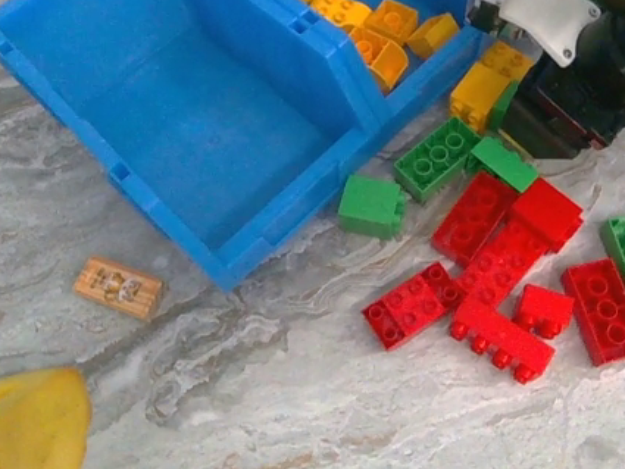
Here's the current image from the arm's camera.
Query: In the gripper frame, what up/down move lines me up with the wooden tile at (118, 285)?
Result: 169 millimeters down
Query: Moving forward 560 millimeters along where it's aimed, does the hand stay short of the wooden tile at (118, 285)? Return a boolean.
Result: false
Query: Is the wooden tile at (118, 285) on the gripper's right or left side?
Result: left
